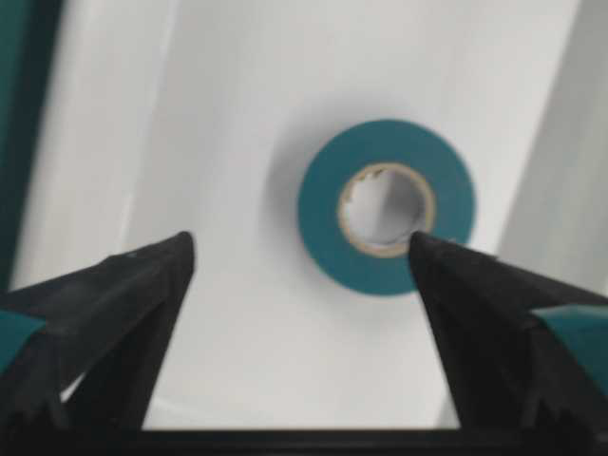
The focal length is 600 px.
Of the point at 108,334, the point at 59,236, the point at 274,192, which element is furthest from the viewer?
the point at 274,192

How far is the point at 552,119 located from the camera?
9.97 inches

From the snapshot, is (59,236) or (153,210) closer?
(59,236)

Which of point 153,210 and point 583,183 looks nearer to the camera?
point 583,183

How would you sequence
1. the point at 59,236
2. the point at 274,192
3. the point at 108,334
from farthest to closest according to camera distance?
the point at 274,192 > the point at 59,236 > the point at 108,334

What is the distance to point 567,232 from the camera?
24.7 cm

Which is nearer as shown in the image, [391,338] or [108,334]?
[108,334]

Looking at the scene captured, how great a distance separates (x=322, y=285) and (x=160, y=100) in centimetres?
10.6

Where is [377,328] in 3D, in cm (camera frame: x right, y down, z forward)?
(3.6, 4.6, 26.9)

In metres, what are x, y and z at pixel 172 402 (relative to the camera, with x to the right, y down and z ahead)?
(-0.058, 0.082, 0.280)

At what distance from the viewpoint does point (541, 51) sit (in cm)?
25.0

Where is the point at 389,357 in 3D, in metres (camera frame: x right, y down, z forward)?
(0.041, 0.060, 0.271)

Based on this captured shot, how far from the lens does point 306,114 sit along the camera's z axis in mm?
257

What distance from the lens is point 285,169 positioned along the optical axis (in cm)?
26.1

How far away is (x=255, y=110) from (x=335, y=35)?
0.046 m

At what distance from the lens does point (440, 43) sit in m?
0.251

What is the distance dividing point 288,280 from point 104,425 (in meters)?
0.151

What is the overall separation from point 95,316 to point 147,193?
170 millimetres

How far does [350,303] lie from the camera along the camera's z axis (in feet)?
0.880

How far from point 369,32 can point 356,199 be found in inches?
2.71

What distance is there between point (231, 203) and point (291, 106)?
0.049m

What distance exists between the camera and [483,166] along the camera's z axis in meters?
0.257

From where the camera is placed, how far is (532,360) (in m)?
0.098
